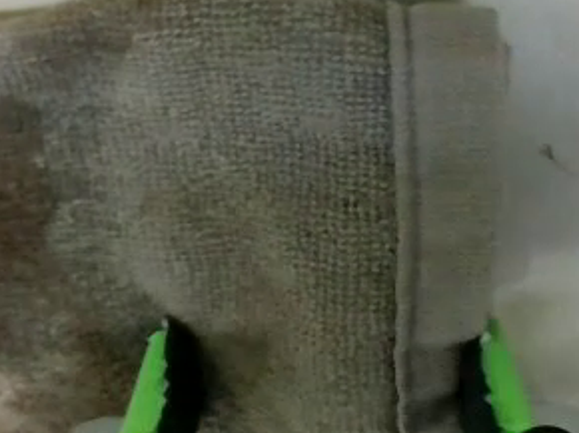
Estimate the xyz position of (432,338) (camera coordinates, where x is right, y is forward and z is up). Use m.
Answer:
(0.028, 0.140, -0.024)

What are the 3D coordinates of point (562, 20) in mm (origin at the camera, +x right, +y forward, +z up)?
(54, 135, 38)

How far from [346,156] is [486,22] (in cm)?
3.4

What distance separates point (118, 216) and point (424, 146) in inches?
2.37

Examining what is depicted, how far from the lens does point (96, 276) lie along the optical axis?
147 mm

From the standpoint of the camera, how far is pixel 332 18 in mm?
122

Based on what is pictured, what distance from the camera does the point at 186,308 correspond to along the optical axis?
14.7cm

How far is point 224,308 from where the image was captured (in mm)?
144

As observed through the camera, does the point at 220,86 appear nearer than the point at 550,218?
Yes

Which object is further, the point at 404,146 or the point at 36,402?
the point at 36,402

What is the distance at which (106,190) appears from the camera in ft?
0.456

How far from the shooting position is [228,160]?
0.132 metres

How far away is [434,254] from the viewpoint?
0.134m

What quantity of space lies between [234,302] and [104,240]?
0.029m

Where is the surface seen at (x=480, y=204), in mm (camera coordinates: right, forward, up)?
(35, 132, 2)

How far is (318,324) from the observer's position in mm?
140

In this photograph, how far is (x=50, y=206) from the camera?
0.141 metres

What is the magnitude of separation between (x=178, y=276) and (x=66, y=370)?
37 millimetres

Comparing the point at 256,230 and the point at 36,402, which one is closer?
the point at 256,230

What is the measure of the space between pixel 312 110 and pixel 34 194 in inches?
2.31
